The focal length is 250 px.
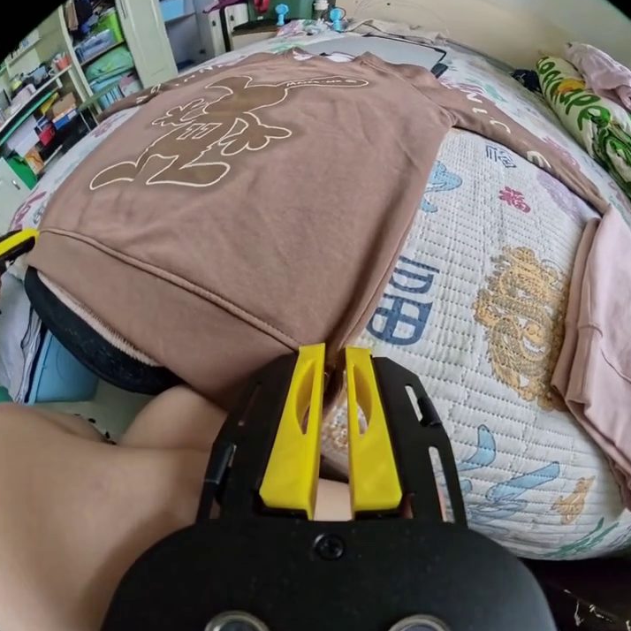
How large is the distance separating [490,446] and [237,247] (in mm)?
331

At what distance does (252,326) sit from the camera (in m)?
0.224

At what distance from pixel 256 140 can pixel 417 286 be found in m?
0.316

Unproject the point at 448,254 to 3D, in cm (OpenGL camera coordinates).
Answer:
(15.8, 7.8, -27.2)

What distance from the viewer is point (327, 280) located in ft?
0.789

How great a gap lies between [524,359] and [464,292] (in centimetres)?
10.3

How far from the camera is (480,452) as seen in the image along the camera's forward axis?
18.8cm

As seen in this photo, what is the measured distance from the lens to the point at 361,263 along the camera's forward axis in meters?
0.248

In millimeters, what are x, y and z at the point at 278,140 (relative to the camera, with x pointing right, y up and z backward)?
(-56, 261, -325)

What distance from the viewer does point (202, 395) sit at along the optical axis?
8.72 inches

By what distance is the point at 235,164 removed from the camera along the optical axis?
305 millimetres

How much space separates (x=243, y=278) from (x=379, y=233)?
15.0 cm

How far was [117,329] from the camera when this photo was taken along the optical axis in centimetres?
24.3

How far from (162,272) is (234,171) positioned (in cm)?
16.5

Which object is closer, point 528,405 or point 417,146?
point 528,405

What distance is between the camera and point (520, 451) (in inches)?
7.10

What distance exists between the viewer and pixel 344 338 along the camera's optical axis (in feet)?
0.718

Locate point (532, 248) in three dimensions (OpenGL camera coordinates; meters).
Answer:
(0.310, 0.110, -0.274)

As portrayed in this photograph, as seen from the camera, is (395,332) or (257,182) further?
(257,182)

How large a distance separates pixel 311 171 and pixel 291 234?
0.105 meters

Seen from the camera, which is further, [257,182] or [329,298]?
[257,182]
